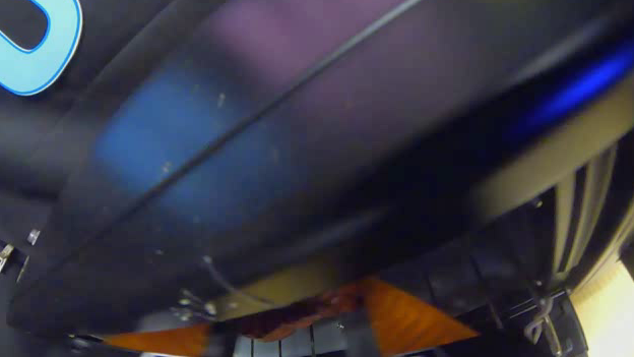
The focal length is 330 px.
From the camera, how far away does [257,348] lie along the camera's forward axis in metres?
0.220

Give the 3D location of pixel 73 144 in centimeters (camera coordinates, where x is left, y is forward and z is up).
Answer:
(53.6, 59.2, 6.8)

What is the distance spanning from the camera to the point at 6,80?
0.442m

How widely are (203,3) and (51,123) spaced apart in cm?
45.1

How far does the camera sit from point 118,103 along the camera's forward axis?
55.6 cm

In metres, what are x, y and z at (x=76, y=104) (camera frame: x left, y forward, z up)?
(0.487, 0.533, 0.159)

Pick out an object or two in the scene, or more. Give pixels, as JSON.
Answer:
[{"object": "black toaster oven", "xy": [335, 95]}]

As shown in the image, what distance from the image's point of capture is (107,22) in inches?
17.22

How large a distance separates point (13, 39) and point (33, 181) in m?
0.416

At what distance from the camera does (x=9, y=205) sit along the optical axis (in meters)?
0.615

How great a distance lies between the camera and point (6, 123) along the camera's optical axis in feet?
1.647

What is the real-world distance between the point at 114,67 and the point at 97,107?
110mm

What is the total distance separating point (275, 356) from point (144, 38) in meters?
0.575

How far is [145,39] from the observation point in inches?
18.87

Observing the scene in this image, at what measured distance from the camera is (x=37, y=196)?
64.2 centimetres
